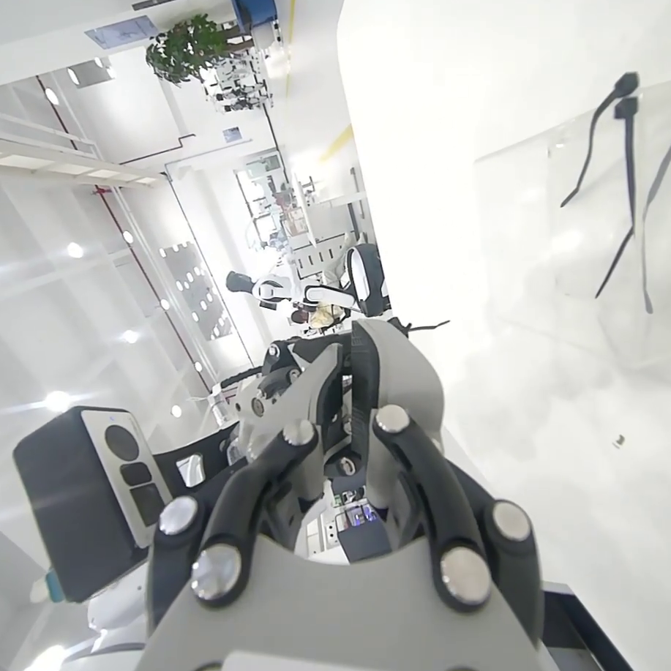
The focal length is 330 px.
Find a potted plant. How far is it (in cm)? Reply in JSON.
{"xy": [197, 43], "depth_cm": 412.6}
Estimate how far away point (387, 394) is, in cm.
10.1
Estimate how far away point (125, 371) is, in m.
5.322
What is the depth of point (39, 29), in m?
3.476
